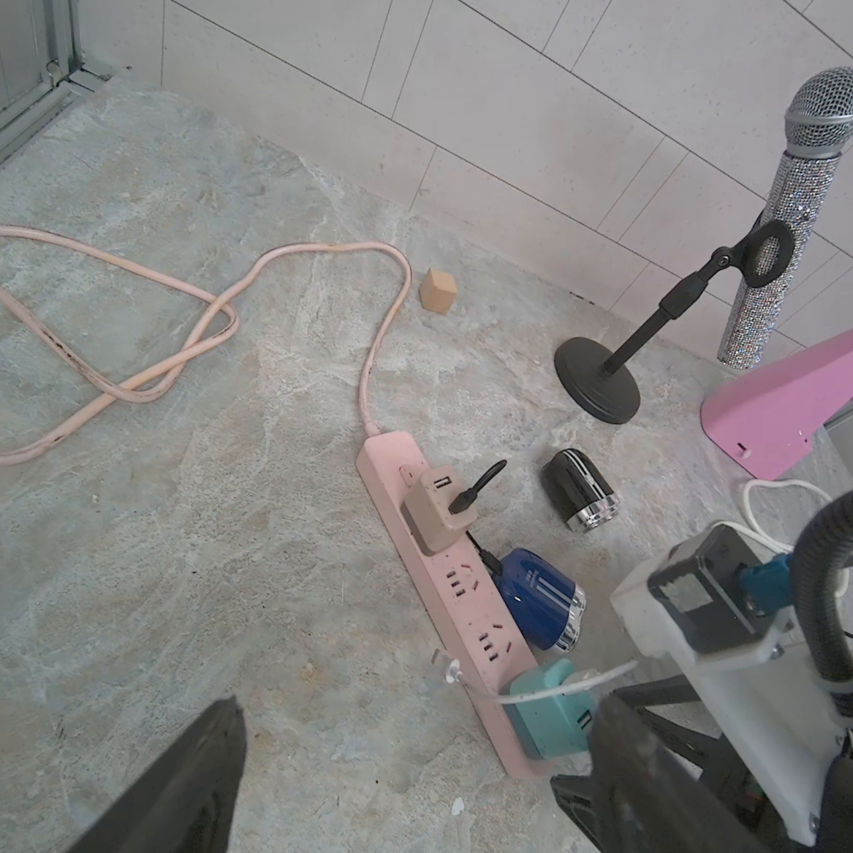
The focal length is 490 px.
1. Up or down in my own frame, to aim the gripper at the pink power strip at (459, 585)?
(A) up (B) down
(B) down
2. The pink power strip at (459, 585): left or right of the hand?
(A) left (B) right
(B) right
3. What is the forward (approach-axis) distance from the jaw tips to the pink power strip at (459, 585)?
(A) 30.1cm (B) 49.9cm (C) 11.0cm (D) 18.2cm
(D) 18.2cm
